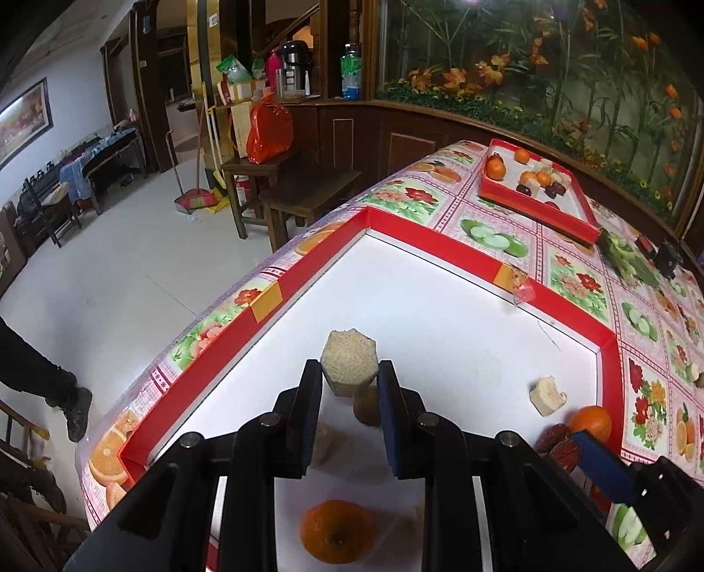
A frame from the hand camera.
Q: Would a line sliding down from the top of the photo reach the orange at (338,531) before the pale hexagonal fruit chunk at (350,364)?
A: No
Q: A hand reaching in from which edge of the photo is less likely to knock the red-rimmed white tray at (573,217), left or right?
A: Left
